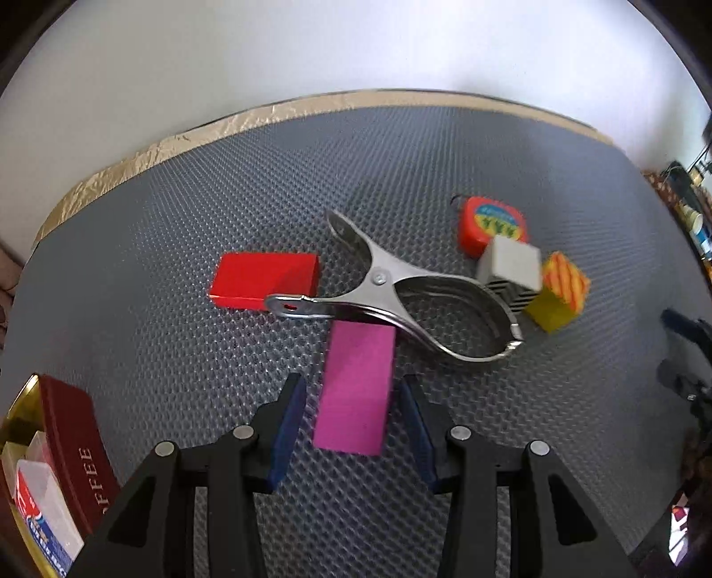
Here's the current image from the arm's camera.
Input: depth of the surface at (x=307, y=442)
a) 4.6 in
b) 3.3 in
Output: a
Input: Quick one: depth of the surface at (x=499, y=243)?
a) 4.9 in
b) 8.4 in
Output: a
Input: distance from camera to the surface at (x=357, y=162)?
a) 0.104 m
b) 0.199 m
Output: b
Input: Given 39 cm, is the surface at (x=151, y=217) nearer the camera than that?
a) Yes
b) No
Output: a
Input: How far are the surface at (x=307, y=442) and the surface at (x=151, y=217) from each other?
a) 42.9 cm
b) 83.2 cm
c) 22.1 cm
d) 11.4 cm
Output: c
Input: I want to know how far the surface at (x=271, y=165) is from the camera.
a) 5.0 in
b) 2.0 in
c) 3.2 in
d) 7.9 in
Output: d
